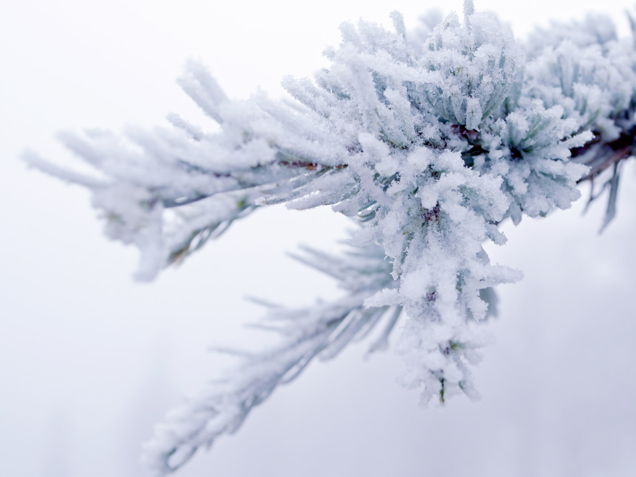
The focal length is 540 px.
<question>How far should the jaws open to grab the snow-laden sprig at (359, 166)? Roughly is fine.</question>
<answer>approx. 11 centimetres</answer>
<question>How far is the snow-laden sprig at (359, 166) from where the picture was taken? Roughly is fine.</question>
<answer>approx. 16 centimetres</answer>
